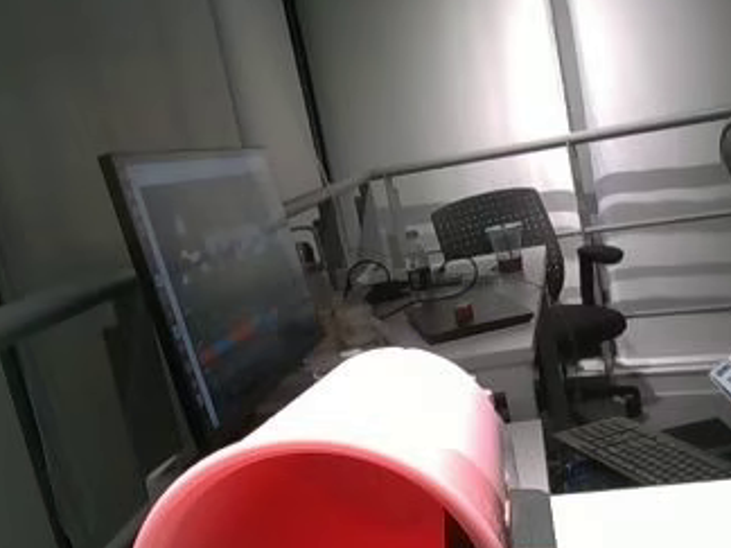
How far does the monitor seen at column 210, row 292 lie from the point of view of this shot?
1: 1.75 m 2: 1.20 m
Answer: 2
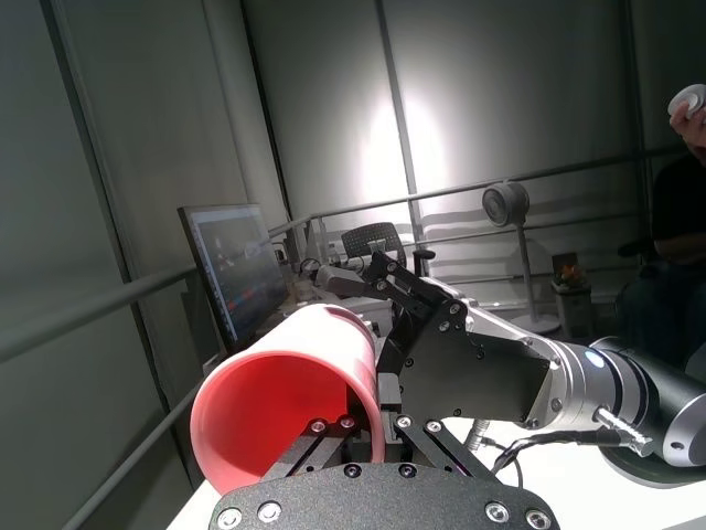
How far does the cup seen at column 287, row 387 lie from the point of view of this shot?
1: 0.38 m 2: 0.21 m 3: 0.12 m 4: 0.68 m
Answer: 2
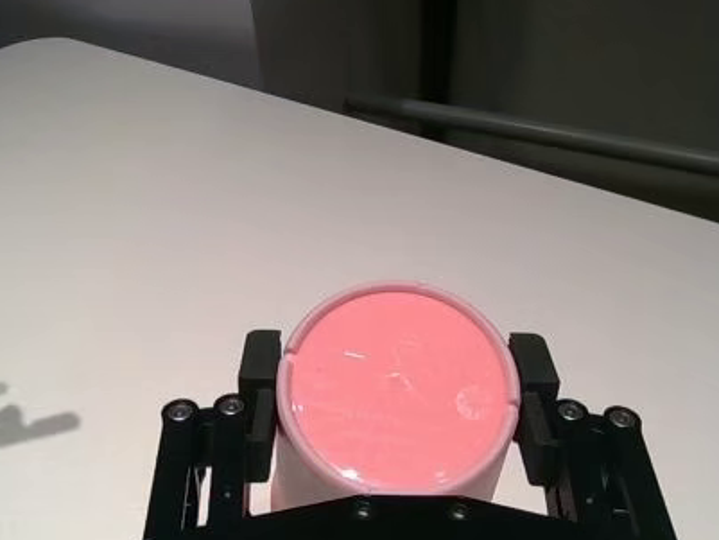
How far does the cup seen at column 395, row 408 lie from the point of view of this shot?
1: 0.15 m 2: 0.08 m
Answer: 1
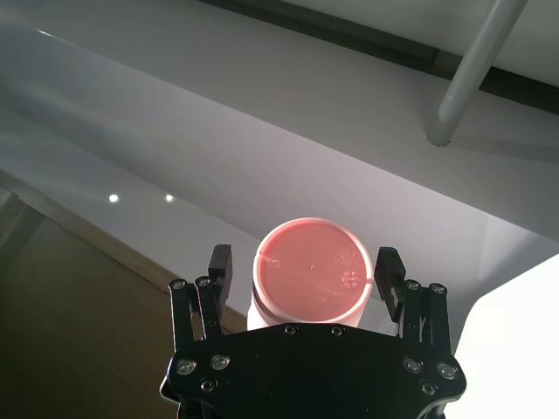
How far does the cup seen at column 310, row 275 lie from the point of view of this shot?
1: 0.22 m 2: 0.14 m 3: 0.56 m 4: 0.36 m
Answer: 2
